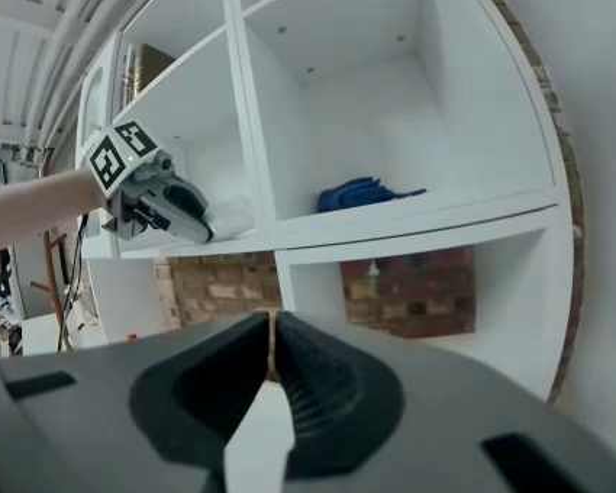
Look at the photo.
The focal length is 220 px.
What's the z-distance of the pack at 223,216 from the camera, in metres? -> About 0.256 metres.
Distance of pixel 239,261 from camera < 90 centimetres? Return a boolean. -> True
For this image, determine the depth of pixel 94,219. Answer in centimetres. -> About 40.8 centimetres.
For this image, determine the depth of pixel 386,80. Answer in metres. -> About 0.357 metres.
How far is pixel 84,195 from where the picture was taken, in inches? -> About 7.8 inches.
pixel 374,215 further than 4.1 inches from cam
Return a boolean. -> True
